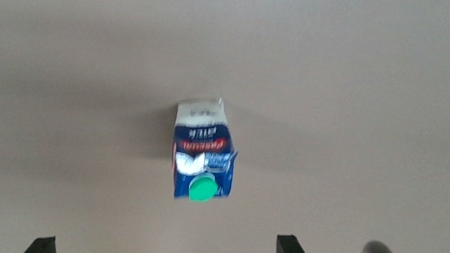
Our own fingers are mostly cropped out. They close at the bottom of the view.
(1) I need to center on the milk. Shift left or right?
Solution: right
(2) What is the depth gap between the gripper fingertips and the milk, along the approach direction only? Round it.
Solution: 28 cm
